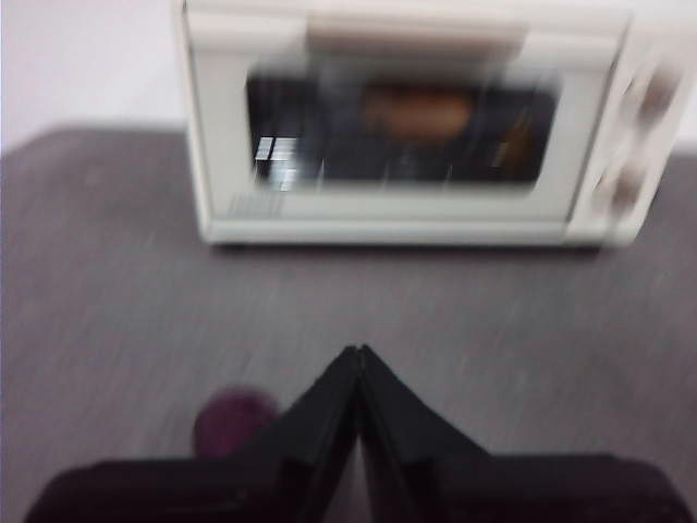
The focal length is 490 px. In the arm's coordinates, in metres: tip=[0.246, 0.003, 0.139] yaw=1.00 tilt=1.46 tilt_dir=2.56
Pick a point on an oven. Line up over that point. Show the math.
Oven: pixel (219, 143)
Where the gripper would land: below the image
Offset right in the image ≈ -0.100 m
Offset up in the image ≈ 0.267 m
Image right, in the arm's axes = (cos(yaw), sin(yaw)) = (cos(1.00), sin(1.00)) = (0.540, 0.841)
Image up, in the arm's axes = (-sin(yaw), cos(yaw)) = (-0.841, 0.540)
Move = offset right × image right + offset up × image up = -0.100 × (0.540, 0.841) + 0.267 × (-0.841, 0.540) = (-0.279, 0.060) m
Target = tip + move = (0.246, 0.003) + (-0.279, 0.060) = (-0.033, 0.063) m
Length of the move = √((-0.279)² + 0.060²) = 0.285 m
Lined up to begin with (within 0.02 m)? 0.285 ≥ 0.02, so no
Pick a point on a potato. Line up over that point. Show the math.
Potato: pixel (416, 112)
Where the gripper would land: below the image
Offset right in the image ≈ 0.041 m
Offset up in the image ≈ 0.269 m
Image right, in the arm's axes = (cos(yaw), sin(yaw)) = (cos(1.00), sin(1.00)) = (0.540, 0.841)
Image up, in the arm's axes = (-sin(yaw), cos(yaw)) = (-0.841, 0.540)
Move = offset right × image right + offset up × image up = 0.041 × (0.540, 0.841) + 0.269 × (-0.841, 0.540) = (-0.204, 0.180) m
Target = tip + move = (0.246, 0.003) + (-0.204, 0.180) = (0.042, 0.183) m
Length of the move = √((-0.204)² + 0.180²) = 0.272 m
Lined up to begin with (within 0.02 m)? 0.272 ≥ 0.02, so no
